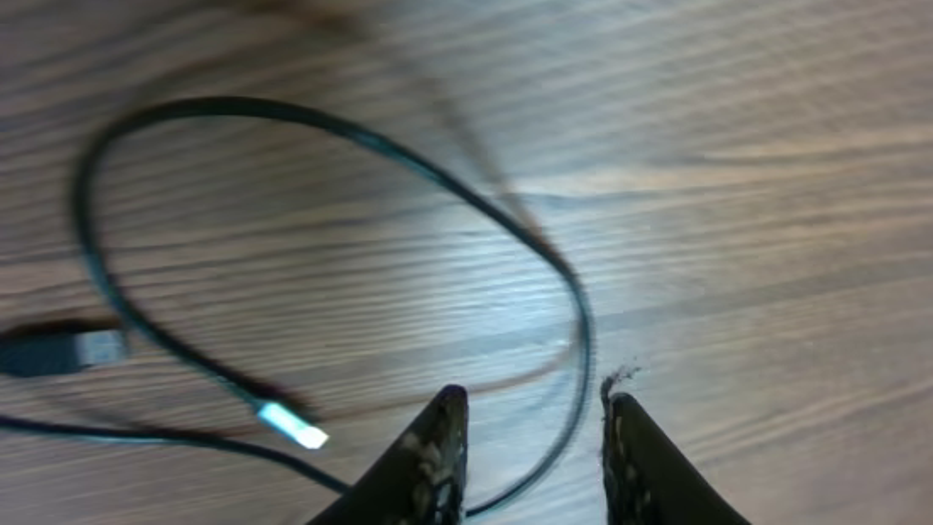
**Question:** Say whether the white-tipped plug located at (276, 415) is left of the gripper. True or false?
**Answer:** True

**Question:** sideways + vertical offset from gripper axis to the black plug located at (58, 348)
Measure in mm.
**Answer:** Left by 171 mm; down by 53 mm

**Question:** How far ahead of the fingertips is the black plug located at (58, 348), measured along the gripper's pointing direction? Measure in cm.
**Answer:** ~8 cm

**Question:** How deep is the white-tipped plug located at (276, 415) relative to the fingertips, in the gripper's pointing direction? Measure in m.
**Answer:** ~0.10 m

